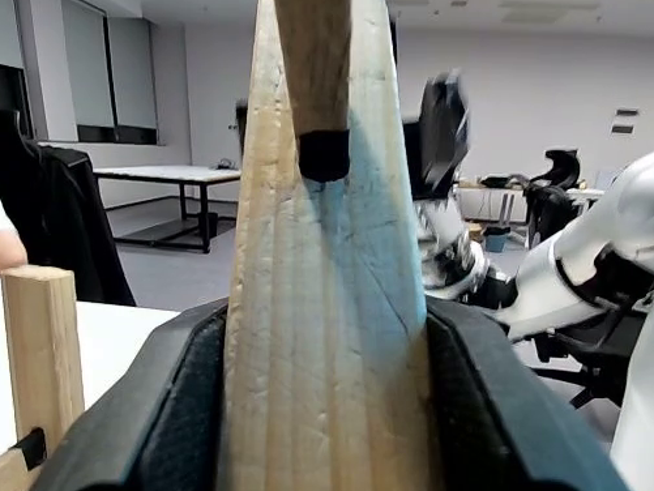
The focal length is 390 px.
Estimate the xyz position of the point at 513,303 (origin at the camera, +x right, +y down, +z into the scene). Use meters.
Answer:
(0.201, 0.064, 0.432)

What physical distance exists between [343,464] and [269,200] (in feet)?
0.186

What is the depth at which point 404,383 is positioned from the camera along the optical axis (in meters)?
0.073

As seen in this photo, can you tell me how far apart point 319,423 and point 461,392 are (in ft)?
0.085

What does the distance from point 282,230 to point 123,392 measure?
0.045 meters

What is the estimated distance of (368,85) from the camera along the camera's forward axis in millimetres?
105

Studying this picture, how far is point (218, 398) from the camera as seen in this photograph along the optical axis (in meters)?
0.072

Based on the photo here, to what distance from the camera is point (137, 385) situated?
0.195 ft

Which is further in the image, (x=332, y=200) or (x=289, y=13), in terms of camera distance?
(x=332, y=200)

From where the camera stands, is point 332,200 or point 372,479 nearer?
point 372,479

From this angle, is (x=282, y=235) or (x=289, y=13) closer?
(x=289, y=13)

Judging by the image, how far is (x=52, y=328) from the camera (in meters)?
0.224

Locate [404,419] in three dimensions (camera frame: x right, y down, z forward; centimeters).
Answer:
(1.4, 3.2, 7.0)

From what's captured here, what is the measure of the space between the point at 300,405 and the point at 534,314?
415mm

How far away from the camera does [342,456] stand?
0.068 m

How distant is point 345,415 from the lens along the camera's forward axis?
7.1 cm

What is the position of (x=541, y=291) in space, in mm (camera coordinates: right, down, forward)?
(219, 48, 412)

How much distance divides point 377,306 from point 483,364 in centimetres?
2.3

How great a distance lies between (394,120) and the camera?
0.332 feet

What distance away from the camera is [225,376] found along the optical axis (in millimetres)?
74
